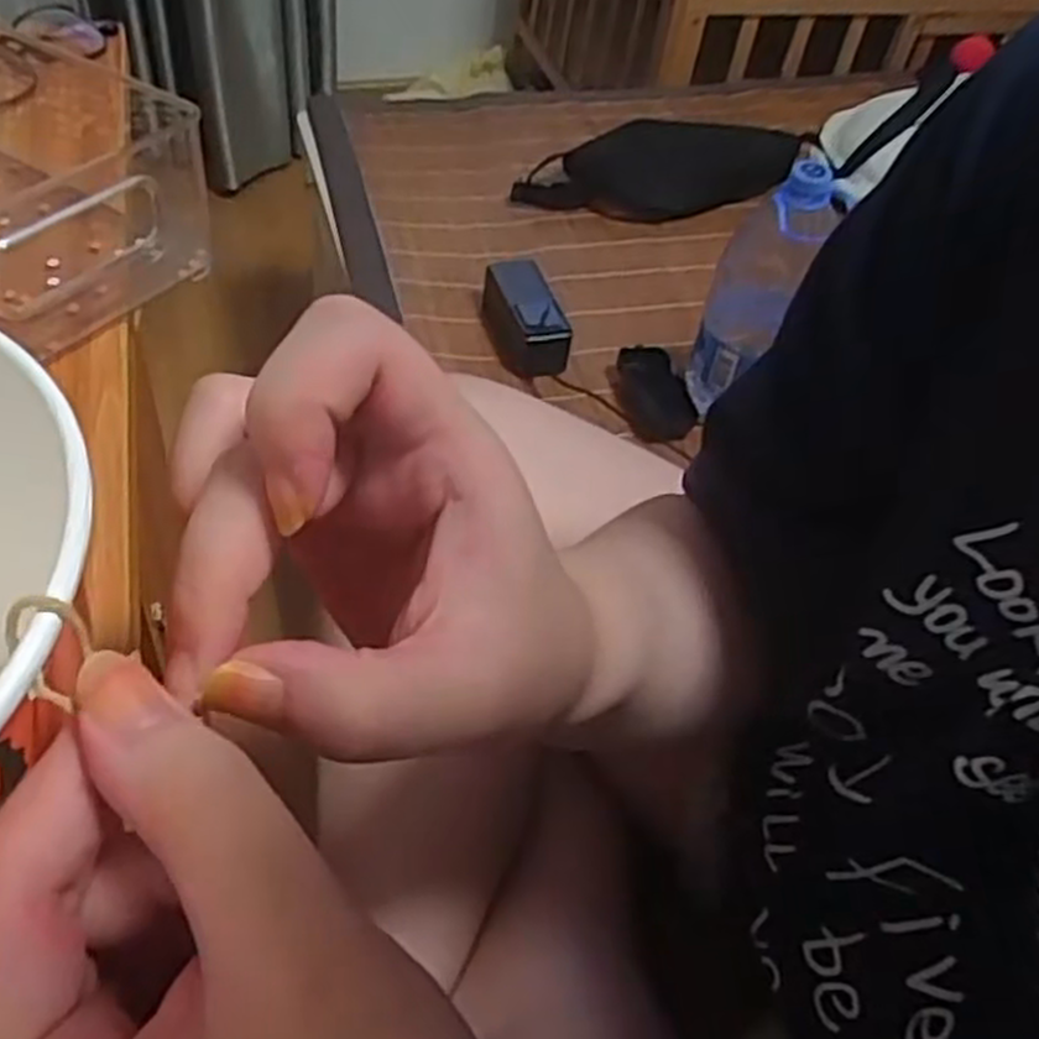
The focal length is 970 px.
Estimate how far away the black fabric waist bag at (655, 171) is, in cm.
118.6
